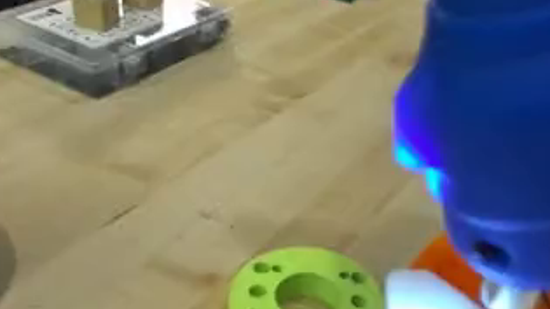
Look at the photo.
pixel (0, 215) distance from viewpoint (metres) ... 0.426
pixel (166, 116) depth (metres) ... 0.539
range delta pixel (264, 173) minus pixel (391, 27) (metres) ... -0.265
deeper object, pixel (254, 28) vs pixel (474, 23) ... pixel (254, 28)
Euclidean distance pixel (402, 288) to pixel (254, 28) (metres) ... 0.624
